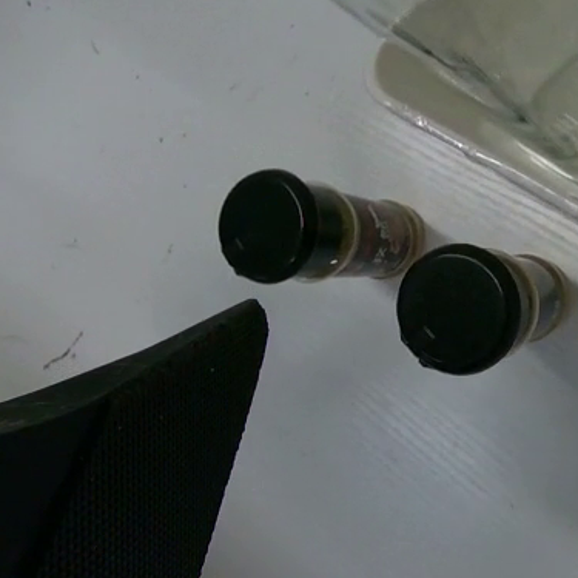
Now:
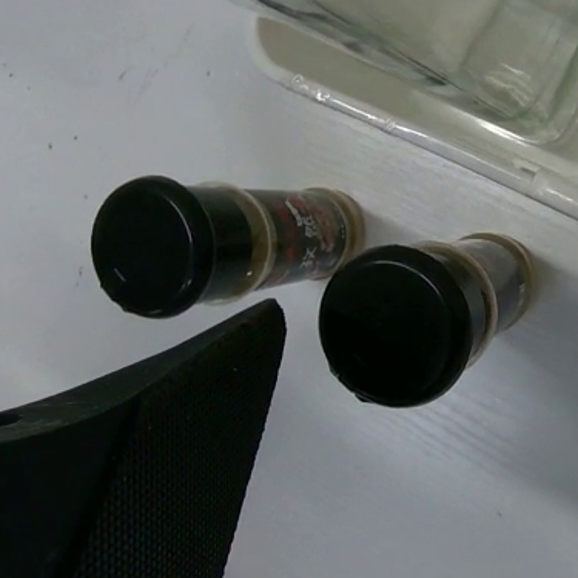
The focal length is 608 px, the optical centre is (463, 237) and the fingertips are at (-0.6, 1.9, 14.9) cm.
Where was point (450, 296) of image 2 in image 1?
[507, 288]
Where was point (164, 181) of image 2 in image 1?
[286, 174]
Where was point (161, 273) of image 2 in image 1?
[273, 247]
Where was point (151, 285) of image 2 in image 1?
[264, 256]
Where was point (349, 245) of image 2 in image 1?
[411, 251]
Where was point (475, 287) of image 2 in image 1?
[524, 289]
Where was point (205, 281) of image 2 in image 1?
[306, 259]
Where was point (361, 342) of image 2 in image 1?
[430, 318]
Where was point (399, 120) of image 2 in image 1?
[480, 149]
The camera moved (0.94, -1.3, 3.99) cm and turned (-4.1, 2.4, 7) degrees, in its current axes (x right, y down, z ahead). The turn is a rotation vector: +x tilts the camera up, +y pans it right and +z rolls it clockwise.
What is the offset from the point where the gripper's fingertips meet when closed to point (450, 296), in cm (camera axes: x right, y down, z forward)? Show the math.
Match in image 1: (507, 288)
Lens distortion: small
With the camera's turn undone = (507, 288) rotated by (4.1, -2.4, -7) degrees = (485, 240)
Shift in y = 240 − 296 = -56 px
Pixels from centre = 240 − 237 = 3 px
Depth = (focal length × move down − pixels from centre × move ahead) ÷ shift = (608 × (-1.3) − 3 × 3.99) ÷ (-56) = (-790.4 − 11.97) ÷ (-56) = -802.37 ÷ (-56) = 14.3 cm
Right of the camera = (x − centre x) × depth ÷ focal length = (450 − 463) × 14.3 ÷ 608 = -0.3 cm
Down from the camera = (y − centre y) × depth ÷ focal length = (296 − 237) × 14.3 ÷ 608 = 1.4 cm
Offset = (right, down, depth) − fingertips = (-0.3, 1.4, 14.3) − (-0.6, 1.9, 14.9) = (0.3, -0.5, -0.6) cm
Is that point where the fingertips would close? yes
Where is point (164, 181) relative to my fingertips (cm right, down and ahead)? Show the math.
Match in image 1: (286, 174)
Lens distortion: small
With the camera's turn undone = (286, 174) rotated by (4.1, -2.4, -7) degrees = (247, 153)
Shift in x = 247 − 164 = 83 px
Pixels from centre = 247 − 463 = -216 px
Depth = (focal length × move right − pixels from centre × move ahead) ÷ shift = (608 × 0.94 − (-216) × 3.99) ÷ 83 = (571.52 − (-861.84)) ÷ 83 = 1433.36 ÷ 83 = 17.3 cm
Right of the camera = (x − centre x) × depth ÷ focal length = (164 − 463) × 17.3 ÷ 608 = -8.5 cm
Down from the camera = (y − centre y) × depth ÷ focal length = (181 − 237) × 17.3 ÷ 608 = -1.6 cm
Offset = (right, down, depth) − fingertips = (-8.5, -1.6, 17.3) − (-0.6, 1.9, 14.9) = (-7.9, -3.5, 2.4) cm
Is that point where the fingertips would close? no
